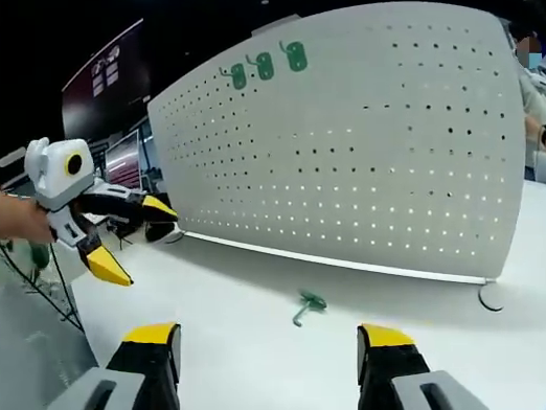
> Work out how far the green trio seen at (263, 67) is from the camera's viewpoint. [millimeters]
I'd say 279 millimeters.
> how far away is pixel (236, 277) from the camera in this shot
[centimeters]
Somewhere near 35.0 centimeters.
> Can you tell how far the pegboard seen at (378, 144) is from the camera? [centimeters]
It's about 24.1 centimeters away.
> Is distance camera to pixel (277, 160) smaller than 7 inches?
no
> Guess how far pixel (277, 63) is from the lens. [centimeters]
The camera is 26.5 centimeters from pixel (277, 63).
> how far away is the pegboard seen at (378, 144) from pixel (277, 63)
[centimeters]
Best guess: 17.5 centimeters.
